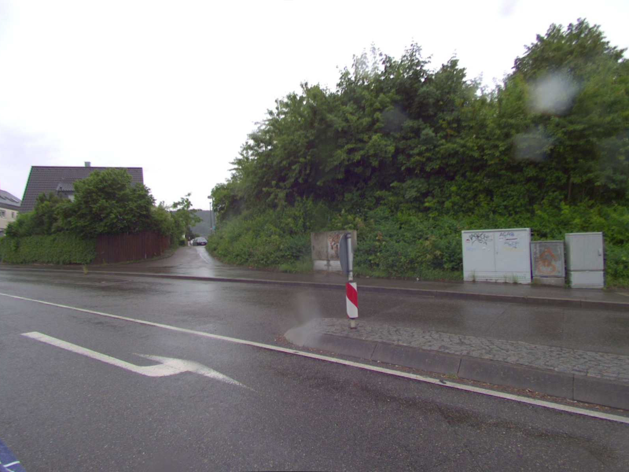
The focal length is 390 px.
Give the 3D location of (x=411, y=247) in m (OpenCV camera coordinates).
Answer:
(3.28, 0.37, 13.64)

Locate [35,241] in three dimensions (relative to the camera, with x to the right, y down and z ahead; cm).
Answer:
(-1801, 36, 2430)

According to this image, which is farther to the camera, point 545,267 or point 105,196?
point 105,196

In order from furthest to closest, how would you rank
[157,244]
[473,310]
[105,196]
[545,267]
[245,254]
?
[157,244]
[105,196]
[245,254]
[473,310]
[545,267]

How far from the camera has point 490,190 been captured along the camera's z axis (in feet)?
52.0

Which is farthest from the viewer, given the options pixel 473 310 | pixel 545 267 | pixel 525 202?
pixel 525 202

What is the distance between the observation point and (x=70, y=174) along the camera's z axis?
37.7 m

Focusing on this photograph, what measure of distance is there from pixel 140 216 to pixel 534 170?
19.7m

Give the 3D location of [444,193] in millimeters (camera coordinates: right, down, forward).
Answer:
(5064, -1627, 15763)

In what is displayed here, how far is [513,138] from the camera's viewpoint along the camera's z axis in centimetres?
1408

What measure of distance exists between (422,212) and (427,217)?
606mm

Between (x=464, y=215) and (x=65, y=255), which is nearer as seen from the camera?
(x=464, y=215)

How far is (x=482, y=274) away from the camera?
39.9 feet

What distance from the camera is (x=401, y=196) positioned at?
16380 millimetres

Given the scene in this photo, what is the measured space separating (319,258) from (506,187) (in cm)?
749

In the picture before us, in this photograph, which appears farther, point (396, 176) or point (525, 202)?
point (396, 176)

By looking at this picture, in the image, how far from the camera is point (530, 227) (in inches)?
540

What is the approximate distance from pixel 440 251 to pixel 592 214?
5.31m

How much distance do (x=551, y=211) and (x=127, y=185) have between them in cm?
2129

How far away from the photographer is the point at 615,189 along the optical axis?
14792mm

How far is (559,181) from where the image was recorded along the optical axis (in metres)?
14.2

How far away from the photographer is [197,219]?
47.4m

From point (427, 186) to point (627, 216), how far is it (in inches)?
237
